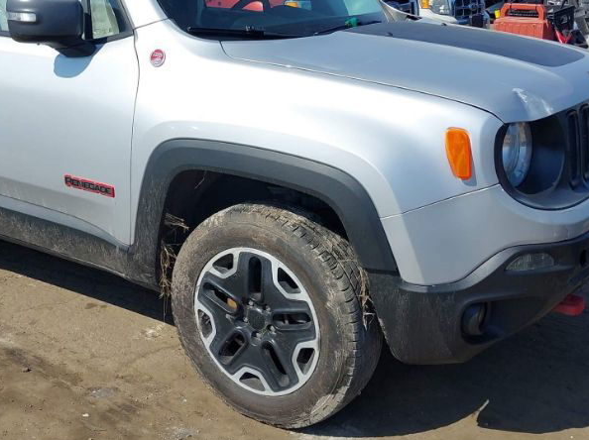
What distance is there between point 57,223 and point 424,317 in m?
1.68

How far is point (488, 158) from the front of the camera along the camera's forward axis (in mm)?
2835

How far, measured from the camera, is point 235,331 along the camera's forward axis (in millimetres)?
3335

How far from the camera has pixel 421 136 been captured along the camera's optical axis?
2.83m

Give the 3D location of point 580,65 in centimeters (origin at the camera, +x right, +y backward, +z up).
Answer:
(114, -360, 62)

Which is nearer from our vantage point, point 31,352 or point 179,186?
point 179,186

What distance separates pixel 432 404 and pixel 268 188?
1108mm

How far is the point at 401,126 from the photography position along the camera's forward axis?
285 centimetres

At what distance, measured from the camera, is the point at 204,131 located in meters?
3.14

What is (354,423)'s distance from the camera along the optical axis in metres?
3.49

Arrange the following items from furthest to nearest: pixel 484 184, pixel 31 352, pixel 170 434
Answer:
1. pixel 31 352
2. pixel 170 434
3. pixel 484 184

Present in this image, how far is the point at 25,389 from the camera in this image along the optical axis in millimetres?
3649

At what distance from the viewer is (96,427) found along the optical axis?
3385 mm

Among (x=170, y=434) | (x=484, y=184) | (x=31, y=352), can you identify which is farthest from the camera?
(x=31, y=352)

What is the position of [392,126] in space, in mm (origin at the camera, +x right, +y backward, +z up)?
(312, -2851, 302)

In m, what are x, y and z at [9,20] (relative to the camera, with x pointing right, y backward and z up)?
(-1.11, -3.33, 0.78)

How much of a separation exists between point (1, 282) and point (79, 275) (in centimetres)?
43

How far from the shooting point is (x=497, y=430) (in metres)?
3.47

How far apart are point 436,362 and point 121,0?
5.99ft

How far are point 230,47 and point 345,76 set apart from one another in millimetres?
534

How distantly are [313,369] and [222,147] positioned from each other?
85 cm

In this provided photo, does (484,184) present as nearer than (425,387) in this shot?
Yes
